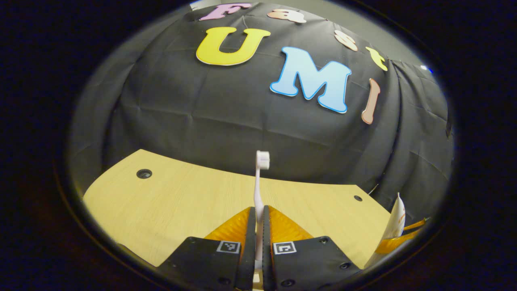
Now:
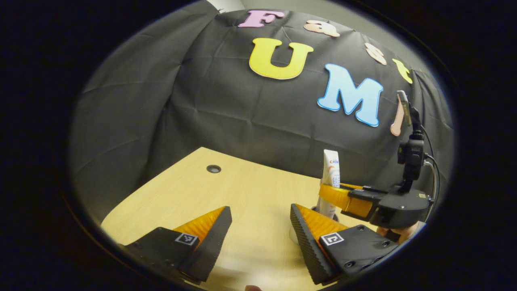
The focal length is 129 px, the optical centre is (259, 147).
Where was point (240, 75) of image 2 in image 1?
[185, 66]
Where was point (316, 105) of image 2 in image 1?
[268, 91]
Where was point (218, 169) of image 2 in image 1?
[149, 174]
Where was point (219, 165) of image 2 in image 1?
[151, 169]
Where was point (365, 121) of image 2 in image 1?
[330, 107]
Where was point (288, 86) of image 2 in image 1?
[236, 72]
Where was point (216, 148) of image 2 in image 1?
[156, 150]
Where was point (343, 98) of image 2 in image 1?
[301, 81]
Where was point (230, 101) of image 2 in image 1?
[170, 94]
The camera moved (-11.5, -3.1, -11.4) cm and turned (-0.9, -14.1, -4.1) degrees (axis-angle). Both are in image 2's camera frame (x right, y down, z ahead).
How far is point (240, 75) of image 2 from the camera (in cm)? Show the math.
Match in image 1: (185, 66)
Lens distortion: too large to triangulate
Estimated depth ~ 59.9 cm
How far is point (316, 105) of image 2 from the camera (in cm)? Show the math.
Match in image 1: (268, 91)
Lens distortion: too large to triangulate
Estimated depth ~ 60.1 cm
